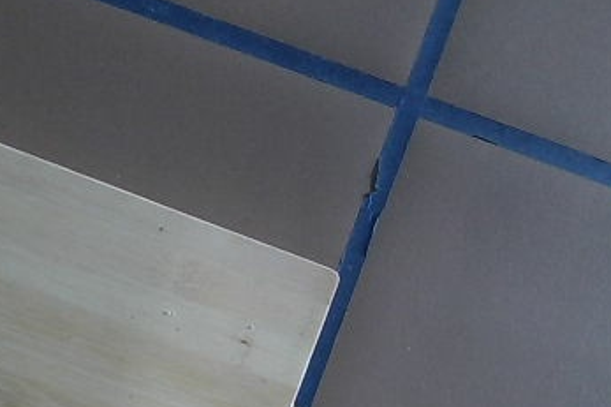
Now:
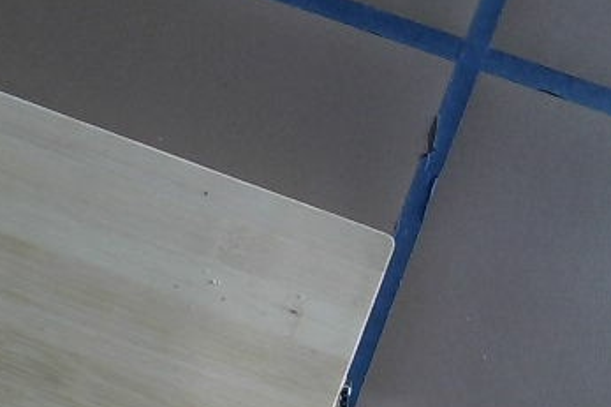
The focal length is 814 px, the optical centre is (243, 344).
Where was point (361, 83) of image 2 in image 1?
[308, 127]
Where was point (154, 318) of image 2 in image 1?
[110, 347]
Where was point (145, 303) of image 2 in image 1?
[102, 333]
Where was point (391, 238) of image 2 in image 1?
[336, 273]
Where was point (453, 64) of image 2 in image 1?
[393, 110]
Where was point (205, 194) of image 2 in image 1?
[160, 230]
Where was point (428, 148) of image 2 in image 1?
[371, 188]
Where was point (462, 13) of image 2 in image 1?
[402, 63]
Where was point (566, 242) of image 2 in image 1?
[497, 277]
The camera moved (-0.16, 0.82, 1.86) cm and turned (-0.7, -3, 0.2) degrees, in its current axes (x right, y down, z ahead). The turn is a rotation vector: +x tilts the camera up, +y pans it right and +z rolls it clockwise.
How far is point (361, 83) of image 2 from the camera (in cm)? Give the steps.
In image 1: (308, 127)
Lens distortion: small
With the camera's turn undone = (308, 127) rotated by (0.7, 3, -0.2) degrees = (351, 115)
Shift in y = 115 - 83 = 32 px
Pixels from centre = 115 - 344 = -229 px
Depth = (focal length * move down - pixels from centre * move ahead) / shift = (814 * 0.82 - (-229) * 1.86) / 32 = (667.48 - (-425.94)) / 32 = 1093.42 / 32 = 34.2 cm
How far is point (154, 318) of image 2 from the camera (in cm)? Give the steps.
In image 1: (110, 347)
Lens distortion: small
With the camera's turn undone = (110, 347) rotated by (0.7, 3, -0.2) degrees = (153, 337)
Shift in y = 337 - 318 = 19 px
Pixels from centre = 337 - 344 = -7 px
Depth = (focal length * move down - pixels from centre * move ahead) / shift = (814 * 0.82 - (-7) * 1.86) / 19 = (667.48 - (-13.02)) / 19 = 680.5 / 19 = 35.8 cm
